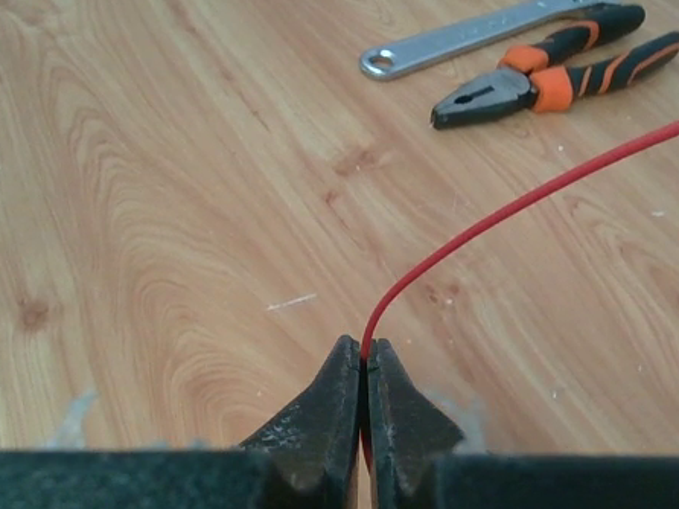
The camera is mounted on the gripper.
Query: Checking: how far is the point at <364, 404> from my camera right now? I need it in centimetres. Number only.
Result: 10.2
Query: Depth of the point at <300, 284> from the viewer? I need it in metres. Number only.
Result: 0.264
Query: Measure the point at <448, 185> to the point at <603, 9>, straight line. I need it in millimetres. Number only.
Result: 200
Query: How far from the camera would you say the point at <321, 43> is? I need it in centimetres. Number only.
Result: 38.7
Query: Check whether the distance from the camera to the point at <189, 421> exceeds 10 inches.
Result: no
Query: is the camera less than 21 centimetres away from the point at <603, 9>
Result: no
